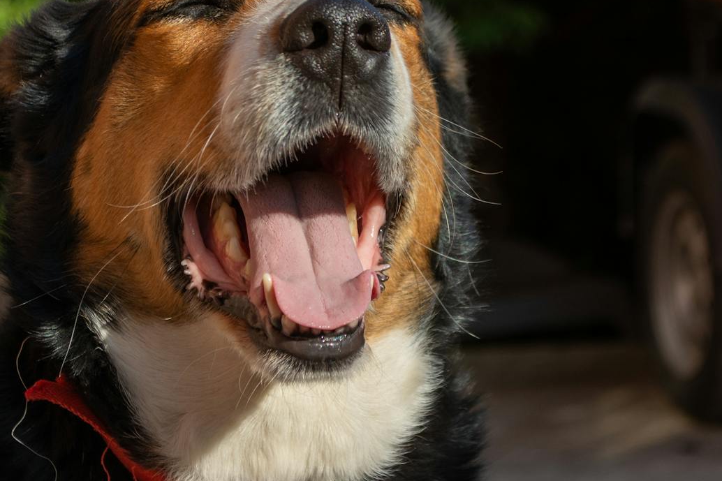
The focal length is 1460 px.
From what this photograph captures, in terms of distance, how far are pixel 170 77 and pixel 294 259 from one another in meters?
0.42

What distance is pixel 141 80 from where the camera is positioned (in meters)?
2.63

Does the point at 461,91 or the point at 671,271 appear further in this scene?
the point at 671,271

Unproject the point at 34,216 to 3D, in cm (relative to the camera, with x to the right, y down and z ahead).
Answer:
(-61, -5, 270)

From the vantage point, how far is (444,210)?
113 inches

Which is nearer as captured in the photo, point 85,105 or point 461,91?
point 85,105

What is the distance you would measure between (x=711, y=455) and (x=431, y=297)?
2687 mm

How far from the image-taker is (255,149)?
2.48 metres

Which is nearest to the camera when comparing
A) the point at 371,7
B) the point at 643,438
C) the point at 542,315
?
the point at 371,7

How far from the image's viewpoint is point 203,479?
2.52 m

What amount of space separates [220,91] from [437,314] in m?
0.62

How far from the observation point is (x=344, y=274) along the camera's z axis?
249 cm

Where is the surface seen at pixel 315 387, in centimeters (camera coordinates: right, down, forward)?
(-8, 26, 260)

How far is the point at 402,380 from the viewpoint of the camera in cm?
273

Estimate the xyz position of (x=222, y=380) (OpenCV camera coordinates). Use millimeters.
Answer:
(-244, 246, 2585)

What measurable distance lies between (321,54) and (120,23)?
453 mm

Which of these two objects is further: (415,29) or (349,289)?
(415,29)

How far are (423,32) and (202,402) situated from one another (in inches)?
38.2

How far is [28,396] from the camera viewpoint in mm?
2476

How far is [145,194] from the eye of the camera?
2545 millimetres

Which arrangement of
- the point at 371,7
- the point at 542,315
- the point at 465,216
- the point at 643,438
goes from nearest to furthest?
the point at 371,7 → the point at 465,216 → the point at 643,438 → the point at 542,315

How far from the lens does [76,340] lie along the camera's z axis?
2545 mm

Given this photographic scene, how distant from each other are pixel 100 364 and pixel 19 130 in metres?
0.54
